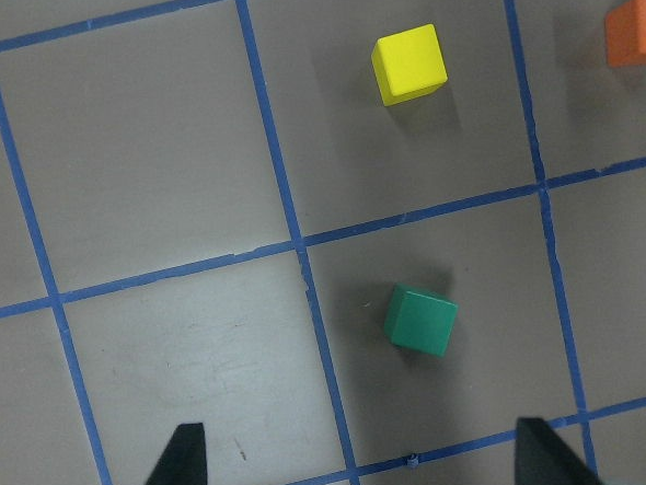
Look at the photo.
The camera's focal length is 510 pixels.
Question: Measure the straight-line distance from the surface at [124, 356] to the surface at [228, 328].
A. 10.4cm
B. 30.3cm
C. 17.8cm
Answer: A.

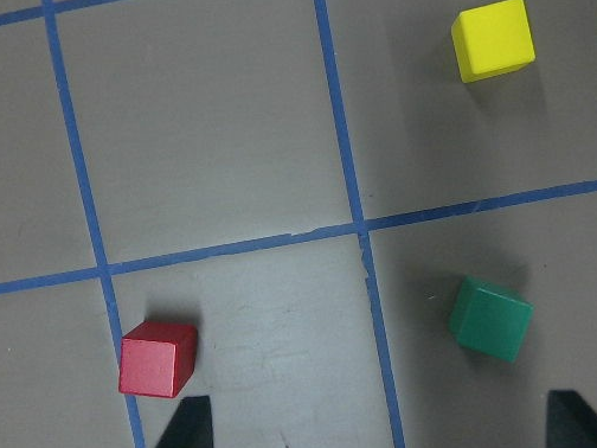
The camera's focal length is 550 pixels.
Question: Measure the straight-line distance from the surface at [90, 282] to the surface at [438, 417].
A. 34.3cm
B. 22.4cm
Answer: A.

